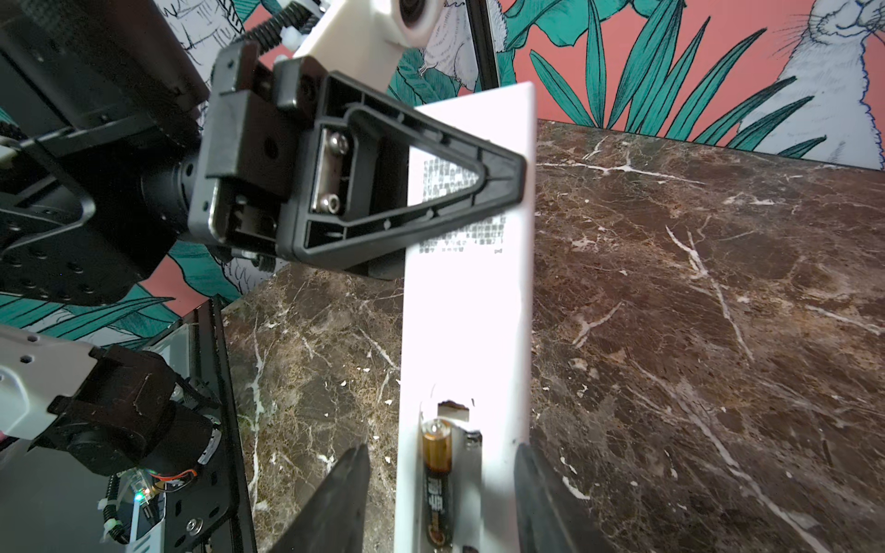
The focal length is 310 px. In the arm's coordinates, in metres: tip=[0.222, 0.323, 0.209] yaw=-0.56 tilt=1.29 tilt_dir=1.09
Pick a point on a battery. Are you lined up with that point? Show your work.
Battery: at (434, 429)
Where the gripper would land if it went straight down: (451, 482)
Offset right in the picture ≈ -0.002 m
Offset up in the picture ≈ 0.013 m
Picture right, in the arm's axes = (cos(yaw), sin(yaw)) = (cos(-0.56), sin(-0.56)) = (0.847, -0.531)
Picture up, in the arm's axes = (-sin(yaw), cos(yaw)) = (0.531, 0.847)
Move = offset right × picture right + offset up × picture up = -0.002 × (0.847, -0.531) + 0.013 × (0.531, 0.847) = (0.005, 0.012) m
Target = tip + move = (0.222, 0.323) + (0.005, 0.012) = (0.227, 0.335) m
Length of the move = √(0.005² + 0.012²) = 0.013 m
Lined up (within 0.02 m)? 0.013 < 0.02, so yes
